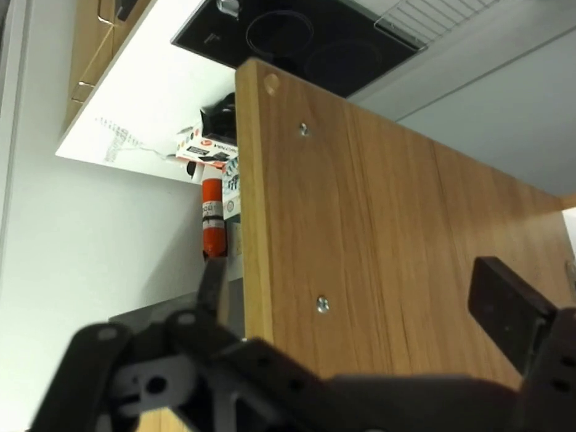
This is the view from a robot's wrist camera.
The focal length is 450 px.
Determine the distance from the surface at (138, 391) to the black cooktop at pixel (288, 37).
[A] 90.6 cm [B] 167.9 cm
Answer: A
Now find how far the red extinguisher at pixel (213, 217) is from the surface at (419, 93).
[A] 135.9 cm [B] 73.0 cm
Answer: B
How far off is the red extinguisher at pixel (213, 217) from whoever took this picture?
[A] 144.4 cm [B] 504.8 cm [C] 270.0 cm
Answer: A
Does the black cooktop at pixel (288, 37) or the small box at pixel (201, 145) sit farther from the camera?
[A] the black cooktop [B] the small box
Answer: B
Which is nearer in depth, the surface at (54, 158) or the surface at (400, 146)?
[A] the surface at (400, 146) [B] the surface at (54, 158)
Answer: A
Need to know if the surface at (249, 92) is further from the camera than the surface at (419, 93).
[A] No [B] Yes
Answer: A
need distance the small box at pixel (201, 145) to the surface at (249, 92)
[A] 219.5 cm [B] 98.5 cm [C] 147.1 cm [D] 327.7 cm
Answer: B
